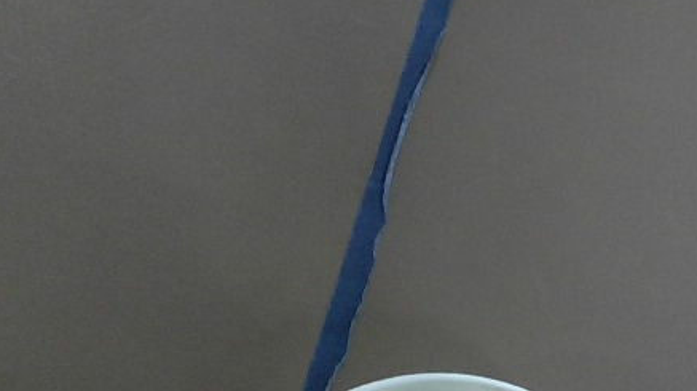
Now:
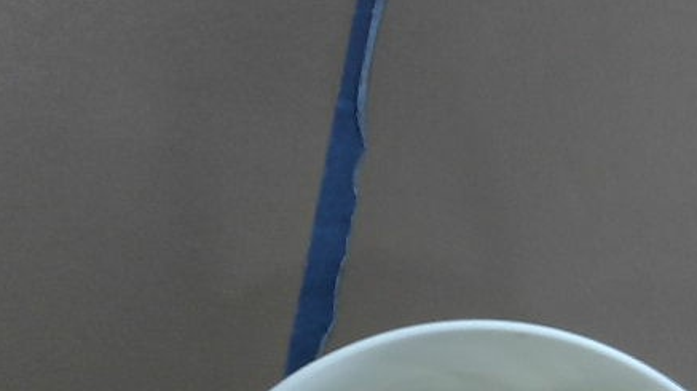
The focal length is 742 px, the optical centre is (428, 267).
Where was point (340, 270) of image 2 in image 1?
[356, 316]
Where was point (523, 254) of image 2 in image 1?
[498, 322]
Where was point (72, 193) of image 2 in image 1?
[147, 226]
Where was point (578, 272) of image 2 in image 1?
[537, 340]
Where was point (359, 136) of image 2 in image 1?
[383, 212]
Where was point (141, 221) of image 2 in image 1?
[201, 255]
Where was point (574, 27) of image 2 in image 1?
[557, 152]
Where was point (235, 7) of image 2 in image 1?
[296, 95]
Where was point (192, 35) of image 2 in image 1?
[259, 112]
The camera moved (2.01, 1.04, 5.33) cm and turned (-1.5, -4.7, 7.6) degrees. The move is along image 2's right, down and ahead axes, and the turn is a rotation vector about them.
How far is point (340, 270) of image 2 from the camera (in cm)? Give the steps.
Same point in image 1: (356, 316)
Lens distortion: small
Corrected for the turn = (356, 316) rotated by (1.5, 4.7, -7.6) degrees = (423, 301)
Parallax in x = 423 − 340 = 83 px
Pixels from centre = 423 − 428 = -5 px
Depth = (focal length × move right − pixels from centre × move ahead) / parallax = (742 × 2.01 − (-5) × 5.33) / 83 = (1491.42 − (-26.65)) / 83 = 1518.07 / 83 = 18.3 cm
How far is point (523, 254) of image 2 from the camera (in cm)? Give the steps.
Same point in image 1: (498, 322)
Lens distortion: small
Corrected for the turn = (498, 322) rotated by (1.5, 4.7, -7.6) degrees = (565, 289)
Parallax in x = 565 − 523 = 42 px
Pixels from centre = 565 − 428 = 137 px
Depth = (focal length × move right − pixels from centre × move ahead) / parallax = (742 × 2.01 − 137 × 5.33) / 42 = (1491.42 − 730.21) / 42 = 761.21 / 42 = 18.1 cm
